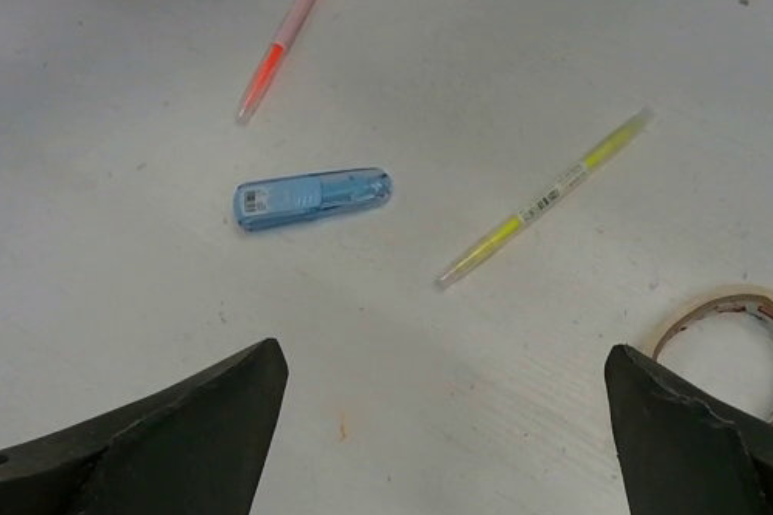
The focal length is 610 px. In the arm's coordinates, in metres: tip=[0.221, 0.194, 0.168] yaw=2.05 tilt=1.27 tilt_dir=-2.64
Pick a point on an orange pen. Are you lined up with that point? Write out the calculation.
Orange pen: pixel (305, 0)
Spot straight below the gripper: (478, 444)
Offset right in the picture ≈ -0.109 m
Offset up in the picture ≈ 0.273 m
Picture right, in the arm's axes = (cos(yaw), sin(yaw)) = (cos(2.05), sin(2.05)) = (-0.461, 0.887)
Picture up, in the arm's axes = (-sin(yaw), cos(yaw)) = (-0.887, -0.461)
Move = offset right × picture right + offset up × picture up = -0.109 × (-0.461, 0.887) + 0.273 × (-0.887, -0.461) = (-0.192, -0.223) m
Goal = tip + move = (0.221, 0.194) + (-0.192, -0.223) = (0.029, -0.029) m
Length of the move = √((-0.192)² + (-0.223)²) = 0.294 m
Lined up (within 0.02 m)? 0.294 ≥ 0.02, so no
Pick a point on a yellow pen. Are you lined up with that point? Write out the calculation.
Yellow pen: pixel (625, 135)
Spot straight below the gripper: (478, 444)
Offset right in the picture ≈ 0.083 m
Offset up in the picture ≈ 0.168 m
Picture right, in the arm's axes = (cos(yaw), sin(yaw)) = (cos(2.05), sin(2.05)) = (-0.461, 0.887)
Picture up, in the arm's axes = (-sin(yaw), cos(yaw)) = (-0.887, -0.461)
Move = offset right × picture right + offset up × picture up = 0.083 × (-0.461, 0.887) + 0.168 × (-0.887, -0.461) = (-0.187, -0.004) m
Goal = tip + move = (0.221, 0.194) + (-0.187, -0.004) = (0.034, 0.190) m
Length of the move = √((-0.187)² + (-0.004)²) = 0.187 m
Lined up (within 0.02 m)? 0.187 ≥ 0.02, so no
